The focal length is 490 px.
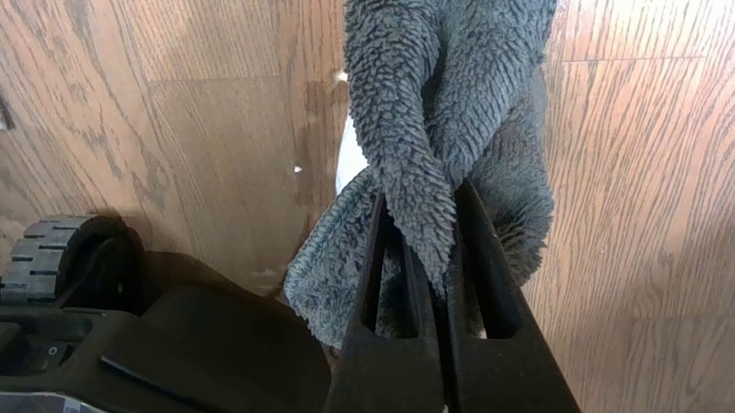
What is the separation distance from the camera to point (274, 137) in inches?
19.03

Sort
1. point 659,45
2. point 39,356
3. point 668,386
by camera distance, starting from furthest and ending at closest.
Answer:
point 668,386, point 659,45, point 39,356

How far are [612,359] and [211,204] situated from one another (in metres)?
0.534

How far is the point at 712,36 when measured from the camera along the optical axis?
416mm

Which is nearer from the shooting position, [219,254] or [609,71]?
[609,71]

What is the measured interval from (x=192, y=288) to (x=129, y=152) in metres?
0.161

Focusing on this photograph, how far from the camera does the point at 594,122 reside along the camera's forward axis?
0.460 metres

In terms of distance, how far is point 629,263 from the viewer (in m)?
0.545

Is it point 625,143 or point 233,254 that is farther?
point 233,254

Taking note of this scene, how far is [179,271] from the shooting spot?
1.887ft

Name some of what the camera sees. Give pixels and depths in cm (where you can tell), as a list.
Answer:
- ribbed wheel (44, 255): 44.2 cm
- soft dark grey-green terry cloth (444, 43)

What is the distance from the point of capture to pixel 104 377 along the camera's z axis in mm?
353

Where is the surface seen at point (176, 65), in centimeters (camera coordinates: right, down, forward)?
(-17.7, -13.1, 45.0)

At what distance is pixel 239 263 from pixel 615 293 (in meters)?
0.442

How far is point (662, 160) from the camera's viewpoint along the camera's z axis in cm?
47.8

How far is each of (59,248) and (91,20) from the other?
0.207 m

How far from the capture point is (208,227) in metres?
0.542

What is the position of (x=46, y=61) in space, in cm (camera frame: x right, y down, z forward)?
(-29.9, -13.5, 45.5)
